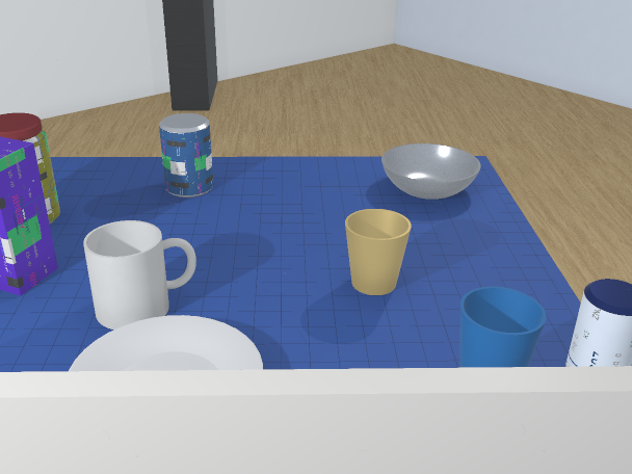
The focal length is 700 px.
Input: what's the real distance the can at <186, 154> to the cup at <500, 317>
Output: ~53.6cm
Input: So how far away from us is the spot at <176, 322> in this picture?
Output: ~74.6cm
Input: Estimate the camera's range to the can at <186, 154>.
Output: ~101.4cm
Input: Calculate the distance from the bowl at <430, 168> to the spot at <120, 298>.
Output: ~57.8cm
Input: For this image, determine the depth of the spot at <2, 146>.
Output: ~77.7cm
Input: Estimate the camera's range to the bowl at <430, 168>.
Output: ~112.6cm
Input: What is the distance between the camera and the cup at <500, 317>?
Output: ~67.9cm
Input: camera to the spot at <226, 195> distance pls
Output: ~105.9cm
